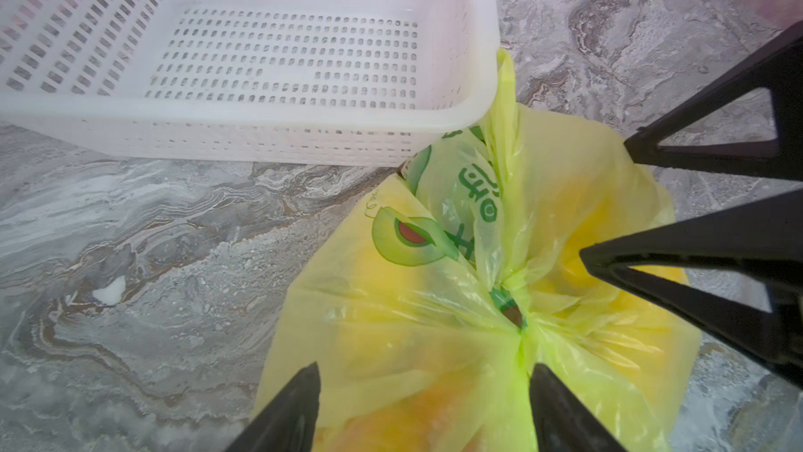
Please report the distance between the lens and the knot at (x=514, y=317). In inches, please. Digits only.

5.6

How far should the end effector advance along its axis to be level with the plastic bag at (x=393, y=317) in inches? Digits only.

1.2

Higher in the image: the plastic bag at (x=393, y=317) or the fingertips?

the plastic bag at (x=393, y=317)

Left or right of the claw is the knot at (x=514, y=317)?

right

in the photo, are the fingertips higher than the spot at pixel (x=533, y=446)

yes

